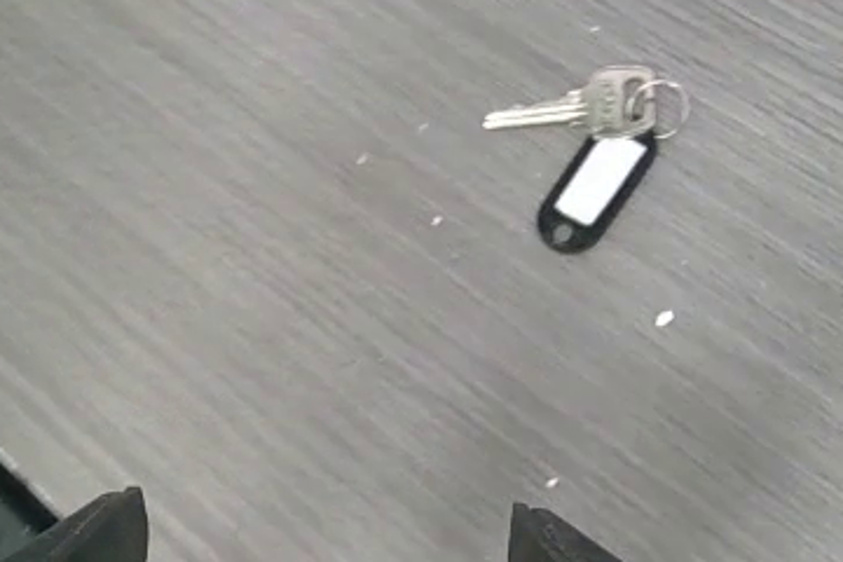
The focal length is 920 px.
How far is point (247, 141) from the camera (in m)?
0.328
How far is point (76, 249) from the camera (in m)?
0.349
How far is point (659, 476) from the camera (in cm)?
28.5
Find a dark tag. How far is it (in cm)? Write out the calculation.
Position in the image: (602, 174)
Opposite edges: (553, 246), (628, 138)
Span in pixels = √((628 - 553)² + (246 - 138)²) = 131 px
Real span ≈ 4.0 cm
Depth = focal length · real span / span in pixels = 920 · 4.0 / 131 = 28.1 cm
